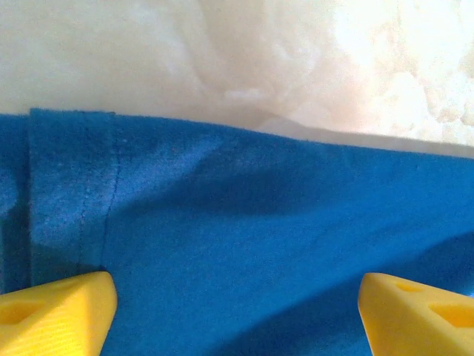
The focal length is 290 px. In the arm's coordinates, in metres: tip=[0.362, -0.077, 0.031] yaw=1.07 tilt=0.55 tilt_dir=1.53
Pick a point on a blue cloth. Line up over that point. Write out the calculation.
Blue cloth: at (238, 239)
Where the gripper would land: (216, 268)
Offset right in the picture ≈ 0.008 m
Offset up in the picture ≈ 0.010 m
Picture right, in the arm's axes = (cos(yaw), sin(yaw)) = (cos(1.07), sin(1.07)) = (0.480, 0.877)
Picture up, in the arm's axes = (-sin(yaw), cos(yaw)) = (-0.877, 0.480)
Move = offset right × picture right + offset up × picture up = 0.008 × (0.480, 0.877) + 0.010 × (-0.877, 0.480) = (-0.005, 0.012) m
Goal = tip + move = (0.362, -0.077) + (-0.005, 0.012) = (0.357, -0.065) m
Distance to move = √((-0.005)² + 0.012²) = 0.013 m
Lined up before moving (within 0.02 m)? 0.013 < 0.02, so yes
